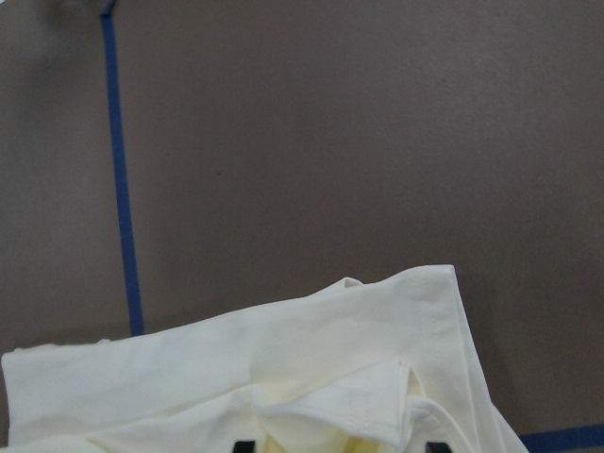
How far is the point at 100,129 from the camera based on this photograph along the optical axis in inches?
12.88

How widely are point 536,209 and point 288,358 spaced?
0.515ft

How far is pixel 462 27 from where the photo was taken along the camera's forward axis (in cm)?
26.3

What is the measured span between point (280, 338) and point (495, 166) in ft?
0.506

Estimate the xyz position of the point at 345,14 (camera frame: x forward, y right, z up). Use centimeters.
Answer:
(28.7, 2.8, 13.8)

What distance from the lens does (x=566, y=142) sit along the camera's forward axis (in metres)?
0.235

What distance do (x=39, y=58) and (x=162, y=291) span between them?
23.3 centimetres

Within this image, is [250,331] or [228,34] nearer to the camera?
[250,331]

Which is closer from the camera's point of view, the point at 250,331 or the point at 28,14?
the point at 250,331

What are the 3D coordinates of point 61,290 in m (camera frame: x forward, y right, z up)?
(0.310, -0.172, -0.046)

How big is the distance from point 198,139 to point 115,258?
0.100 meters

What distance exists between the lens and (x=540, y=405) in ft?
0.707

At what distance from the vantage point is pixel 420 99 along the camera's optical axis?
0.262 meters

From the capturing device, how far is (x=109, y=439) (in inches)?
10.29

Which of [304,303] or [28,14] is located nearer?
[304,303]

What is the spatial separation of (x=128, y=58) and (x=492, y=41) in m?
0.256

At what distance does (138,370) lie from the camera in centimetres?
27.6

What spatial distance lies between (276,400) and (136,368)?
9.8cm

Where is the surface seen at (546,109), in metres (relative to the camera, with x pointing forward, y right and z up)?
(0.241, 0.135, 0.064)

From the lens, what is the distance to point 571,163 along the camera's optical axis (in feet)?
0.761

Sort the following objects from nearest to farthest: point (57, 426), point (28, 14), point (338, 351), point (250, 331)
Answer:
point (338, 351), point (250, 331), point (57, 426), point (28, 14)

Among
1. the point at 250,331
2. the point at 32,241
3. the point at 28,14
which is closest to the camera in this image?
the point at 250,331

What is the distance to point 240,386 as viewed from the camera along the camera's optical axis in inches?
9.83
